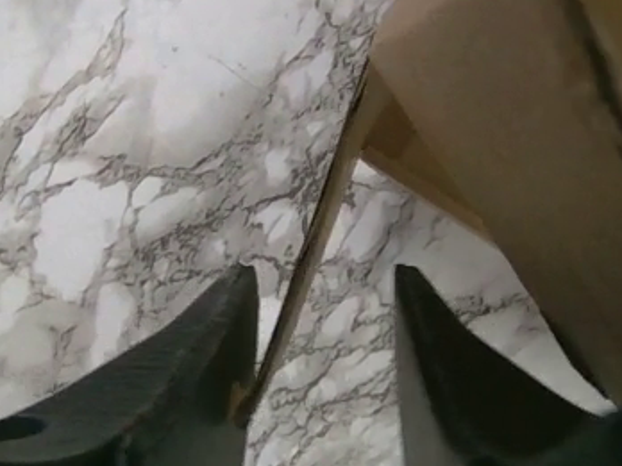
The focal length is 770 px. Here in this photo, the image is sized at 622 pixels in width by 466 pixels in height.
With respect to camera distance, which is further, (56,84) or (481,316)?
(56,84)

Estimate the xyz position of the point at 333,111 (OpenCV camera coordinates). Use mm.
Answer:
(10, -53, 336)

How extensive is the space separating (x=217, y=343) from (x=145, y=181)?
260 millimetres

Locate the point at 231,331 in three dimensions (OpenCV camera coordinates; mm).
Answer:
(-11, 14, 114)

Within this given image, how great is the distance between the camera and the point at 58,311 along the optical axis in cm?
35.9

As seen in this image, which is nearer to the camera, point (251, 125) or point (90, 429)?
point (90, 429)

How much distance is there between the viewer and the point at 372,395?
1.068 feet

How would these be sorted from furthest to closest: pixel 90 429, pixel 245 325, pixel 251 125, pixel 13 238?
pixel 13 238 > pixel 251 125 > pixel 245 325 > pixel 90 429

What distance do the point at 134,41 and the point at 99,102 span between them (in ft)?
0.107

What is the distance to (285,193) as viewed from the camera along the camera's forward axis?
339 millimetres

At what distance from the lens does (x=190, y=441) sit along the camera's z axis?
0.087 m

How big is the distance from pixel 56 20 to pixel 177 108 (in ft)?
0.252

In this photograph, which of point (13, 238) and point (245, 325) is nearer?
point (245, 325)

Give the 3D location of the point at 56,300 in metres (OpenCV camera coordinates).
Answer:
(-0.115, 0.030, 0.360)

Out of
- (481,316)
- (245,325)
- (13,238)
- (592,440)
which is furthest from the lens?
(13,238)

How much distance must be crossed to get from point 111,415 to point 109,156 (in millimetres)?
291

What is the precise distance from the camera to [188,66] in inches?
13.89

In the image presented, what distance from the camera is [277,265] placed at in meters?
0.338

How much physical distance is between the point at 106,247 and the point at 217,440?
273 mm

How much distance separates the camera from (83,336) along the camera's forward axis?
1.168 feet

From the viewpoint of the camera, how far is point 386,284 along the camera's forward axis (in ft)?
1.072

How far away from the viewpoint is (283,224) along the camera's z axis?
33.9cm

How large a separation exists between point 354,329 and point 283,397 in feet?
0.138
